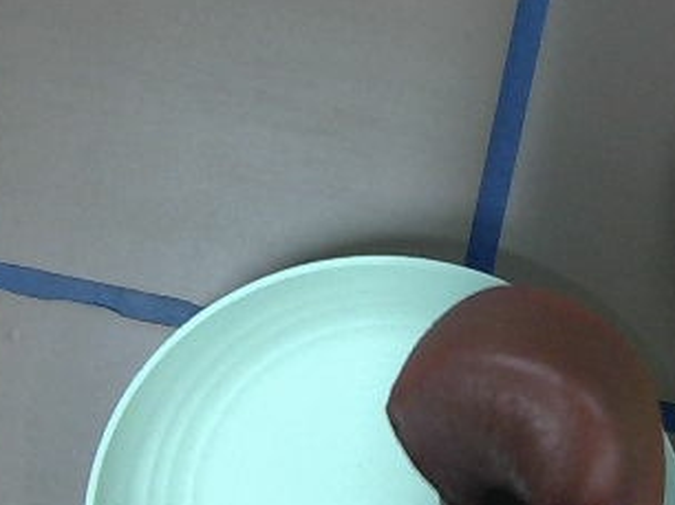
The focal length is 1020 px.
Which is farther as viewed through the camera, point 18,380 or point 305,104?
point 18,380

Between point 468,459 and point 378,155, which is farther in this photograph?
point 378,155

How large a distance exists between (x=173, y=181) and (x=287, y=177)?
40 millimetres

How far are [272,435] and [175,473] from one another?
0.038 metres

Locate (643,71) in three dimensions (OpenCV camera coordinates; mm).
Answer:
(102, -61, 333)

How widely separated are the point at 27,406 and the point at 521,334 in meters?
0.258

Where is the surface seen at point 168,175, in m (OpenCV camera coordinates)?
(-0.058, -0.027, 0.365)

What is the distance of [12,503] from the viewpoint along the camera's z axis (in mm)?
393

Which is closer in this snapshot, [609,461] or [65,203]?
[609,461]

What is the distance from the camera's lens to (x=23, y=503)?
1.287ft

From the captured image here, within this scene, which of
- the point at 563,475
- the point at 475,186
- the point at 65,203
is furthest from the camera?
the point at 65,203

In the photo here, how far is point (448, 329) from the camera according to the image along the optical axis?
0.180 meters

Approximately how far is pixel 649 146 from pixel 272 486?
17.7 centimetres

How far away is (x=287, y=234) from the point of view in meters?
0.359

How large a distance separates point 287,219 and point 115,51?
83mm

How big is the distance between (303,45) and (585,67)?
0.097m

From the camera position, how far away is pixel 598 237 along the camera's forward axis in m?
0.343

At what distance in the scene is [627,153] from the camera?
33.7 cm

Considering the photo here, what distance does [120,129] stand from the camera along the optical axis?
36.7cm

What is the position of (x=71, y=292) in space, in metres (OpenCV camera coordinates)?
(-0.092, 0.014, 0.376)

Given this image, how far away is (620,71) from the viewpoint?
0.334 meters

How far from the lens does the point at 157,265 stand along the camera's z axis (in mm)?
369

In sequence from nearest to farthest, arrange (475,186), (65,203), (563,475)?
(563,475)
(475,186)
(65,203)
